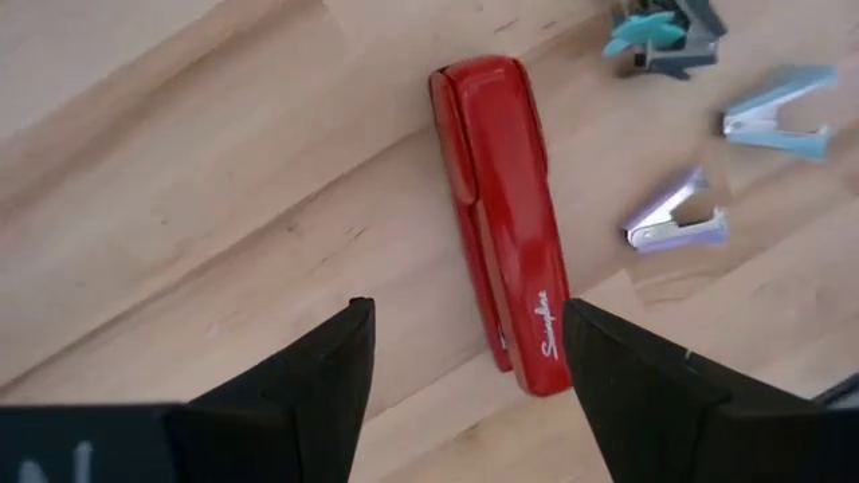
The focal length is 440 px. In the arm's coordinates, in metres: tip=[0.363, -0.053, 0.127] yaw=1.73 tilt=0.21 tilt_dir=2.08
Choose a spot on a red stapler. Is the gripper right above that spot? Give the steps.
Red stapler: at (487, 121)
Spot straight below the gripper: (402, 215)
Offset right in the picture ≈ 0.031 m
Offset up in the picture ≈ 0.049 m
Picture right, in the arm's axes = (cos(yaw), sin(yaw)) = (cos(1.73), sin(1.73)) = (-0.159, 0.987)
Picture up, in the arm's axes = (-sin(yaw), cos(yaw)) = (-0.987, -0.159)
Move = offset right × picture right + offset up × picture up = 0.031 × (-0.159, 0.987) + 0.049 × (-0.987, -0.159) = (-0.053, 0.023) m
Target = tip + move = (0.363, -0.053) + (-0.053, 0.023) = (0.310, -0.030) m
Distance to move = √((-0.053)² + 0.023²) = 0.058 m
Lined up (within 0.02 m)? 0.058 ≥ 0.02, so no
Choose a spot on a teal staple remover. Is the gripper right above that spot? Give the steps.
Teal staple remover: at (749, 121)
Spot straight below the gripper: (402, 215)
Offset right in the picture ≈ 0.193 m
Offset up in the picture ≈ 0.048 m
Picture right, in the arm's axes = (cos(yaw), sin(yaw)) = (cos(1.73), sin(1.73)) = (-0.159, 0.987)
Picture up, in the arm's axes = (-sin(yaw), cos(yaw)) = (-0.987, -0.159)
Move = offset right × picture right + offset up × picture up = 0.193 × (-0.159, 0.987) + 0.048 × (-0.987, -0.159) = (-0.078, 0.183) m
Target = tip + move = (0.363, -0.053) + (-0.078, 0.183) = (0.285, 0.130) m
Distance to move = √((-0.078)² + 0.183²) = 0.199 m
Lined up (within 0.02 m)? 0.199 ≥ 0.02, so no
